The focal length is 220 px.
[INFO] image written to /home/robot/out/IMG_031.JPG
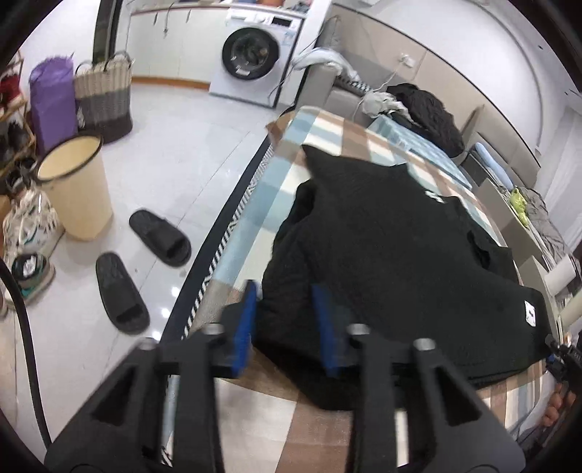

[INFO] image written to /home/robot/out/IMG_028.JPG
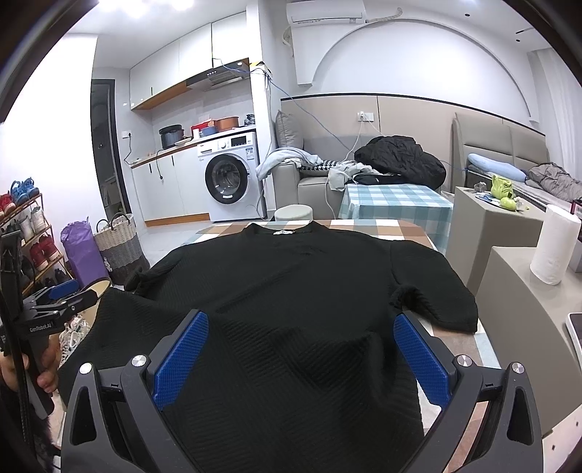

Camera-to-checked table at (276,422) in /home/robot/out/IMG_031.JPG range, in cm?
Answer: 12 cm
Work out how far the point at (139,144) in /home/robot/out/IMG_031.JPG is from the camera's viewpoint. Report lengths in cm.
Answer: 116 cm
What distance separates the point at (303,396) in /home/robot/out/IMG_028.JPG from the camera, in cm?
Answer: 19 cm
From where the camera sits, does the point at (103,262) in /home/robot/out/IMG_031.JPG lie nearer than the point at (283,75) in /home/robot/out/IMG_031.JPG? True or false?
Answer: true
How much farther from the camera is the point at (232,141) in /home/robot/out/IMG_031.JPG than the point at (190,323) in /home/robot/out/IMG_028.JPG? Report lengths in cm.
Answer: 133 cm
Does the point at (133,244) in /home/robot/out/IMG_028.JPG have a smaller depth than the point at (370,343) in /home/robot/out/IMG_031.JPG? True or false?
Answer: false
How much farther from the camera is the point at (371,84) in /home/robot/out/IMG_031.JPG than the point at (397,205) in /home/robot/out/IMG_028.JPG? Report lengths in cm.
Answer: 94 cm
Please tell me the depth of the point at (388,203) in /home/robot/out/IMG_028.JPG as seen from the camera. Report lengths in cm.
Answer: 106 cm
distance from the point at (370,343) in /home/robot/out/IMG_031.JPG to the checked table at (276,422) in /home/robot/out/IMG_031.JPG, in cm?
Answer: 12 cm
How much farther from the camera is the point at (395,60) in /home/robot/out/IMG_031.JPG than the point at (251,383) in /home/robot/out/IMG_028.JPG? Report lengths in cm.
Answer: 152 cm
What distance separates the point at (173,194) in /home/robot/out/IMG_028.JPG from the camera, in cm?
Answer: 214 cm
